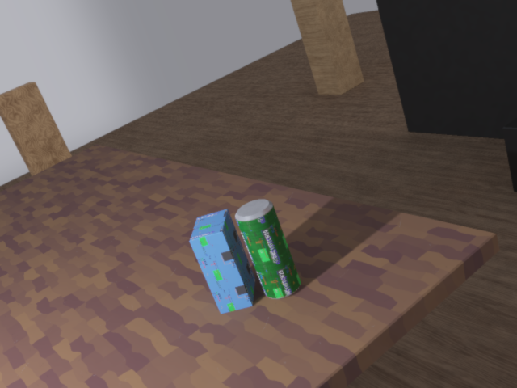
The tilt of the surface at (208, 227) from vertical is 90°.
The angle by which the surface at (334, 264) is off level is 0°.
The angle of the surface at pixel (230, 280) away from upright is 0°.
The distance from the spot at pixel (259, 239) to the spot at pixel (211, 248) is 6.7 centimetres.
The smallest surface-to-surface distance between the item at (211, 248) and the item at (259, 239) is 1.8 centimetres.
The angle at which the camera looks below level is 22°.
